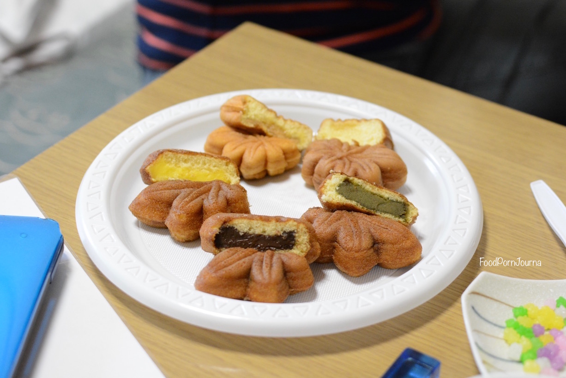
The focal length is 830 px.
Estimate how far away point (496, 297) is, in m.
0.426
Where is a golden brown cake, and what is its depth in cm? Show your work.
Location: (362, 240)
Edge pixels: (301, 217), (420, 254)
Span in pixels = sqrt((420 - 301)^2 + (254 - 217)^2) = 125 px
Real span ≈ 6.8 cm
Depth = focal length * real span / span in pixels = 830 * 6.8 / 125 = 45.2 cm
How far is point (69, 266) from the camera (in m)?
0.444
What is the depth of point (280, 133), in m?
0.543
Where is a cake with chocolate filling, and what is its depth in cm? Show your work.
Location: (259, 234)
Edge pixels: (200, 229), (316, 240)
Span in pixels = sqrt((316 - 200)^2 + (240 - 229)^2) = 117 px
Real span ≈ 6.2 cm
Depth = focal length * real span / span in pixels = 830 * 6.2 / 117 = 44.0 cm
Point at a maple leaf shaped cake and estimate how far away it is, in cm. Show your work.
Location: (255, 275)
Edge pixels: (197, 277), (312, 275)
Span in pixels = sqrt((312 - 197)^2 + (277 - 275)^2) = 115 px
Real span ≈ 5.9 cm
Depth = focal length * real span / span in pixels = 830 * 5.9 / 115 = 42.6 cm
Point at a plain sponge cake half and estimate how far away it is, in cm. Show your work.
Location: (263, 120)
Edge pixels: (221, 106), (312, 139)
Span in pixels = sqrt((312 - 221)^2 + (139 - 106)^2) = 97 px
Real span ≈ 6.3 cm
Depth = focal length * real span / span in pixels = 830 * 6.3 / 97 = 53.9 cm
